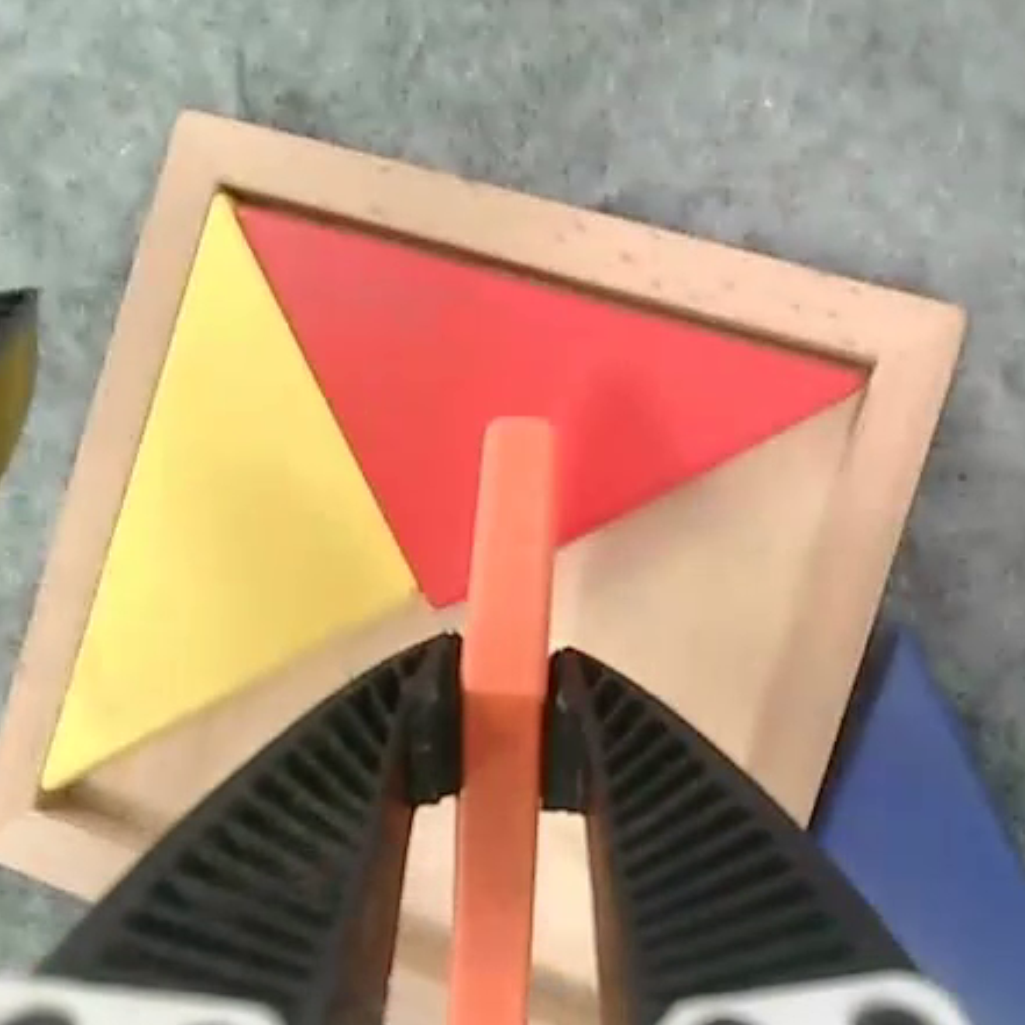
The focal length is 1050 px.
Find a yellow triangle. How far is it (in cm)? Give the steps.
Location: (252, 545)
Edge pixels: (125, 490), (411, 575)
Size in pixels = sqrt((411 - 125)^2 + (575 - 490)^2) = 298 px
True size: about 4.7 cm
Distance from the camera = focal length * true size / size in pixels = 1050 * 4.7 / 298 = 16.6 cm
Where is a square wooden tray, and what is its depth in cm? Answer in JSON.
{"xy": [730, 596], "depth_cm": 14.7}
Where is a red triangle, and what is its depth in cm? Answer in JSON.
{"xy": [426, 345], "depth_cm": 15.3}
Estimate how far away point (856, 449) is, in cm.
14.3
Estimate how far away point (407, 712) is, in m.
0.11
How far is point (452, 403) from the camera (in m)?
0.15
